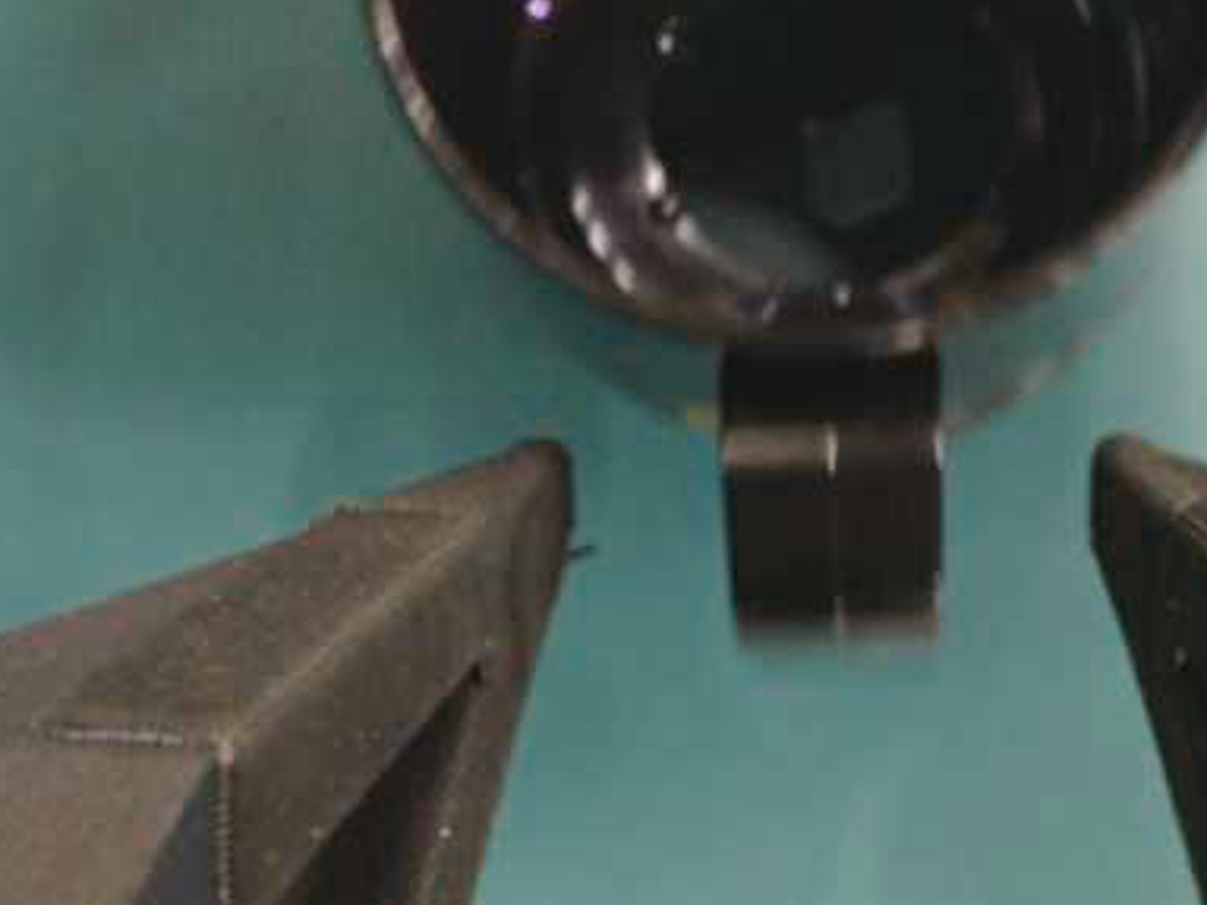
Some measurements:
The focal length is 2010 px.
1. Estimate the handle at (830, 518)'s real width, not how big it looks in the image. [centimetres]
1.6 cm.
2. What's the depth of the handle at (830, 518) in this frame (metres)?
0.146 m.
